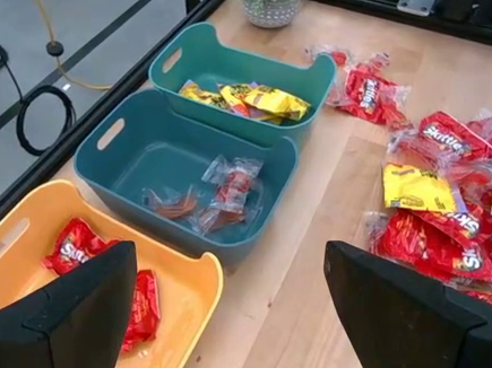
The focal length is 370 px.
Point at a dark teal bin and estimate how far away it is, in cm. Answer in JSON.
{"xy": [156, 157], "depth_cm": 45.9}
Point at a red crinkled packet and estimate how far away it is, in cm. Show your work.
Position in the image: (144, 322)
Endpoints: (138, 342), (153, 273)
Size in pixels = sqrt((153 - 138)^2 + (342 - 273)^2) = 71 px
Physical size ≈ 6.7 cm
Depth = focal length * physical size / size in pixels = 370 * 6.7 / 71 = 34.9 cm
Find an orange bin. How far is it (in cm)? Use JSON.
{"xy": [0, 272], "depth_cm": 34.0}
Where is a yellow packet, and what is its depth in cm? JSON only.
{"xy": [417, 191], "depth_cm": 39.9}
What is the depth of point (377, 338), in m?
0.081
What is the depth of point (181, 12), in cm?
217.6
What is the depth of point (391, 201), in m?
0.397
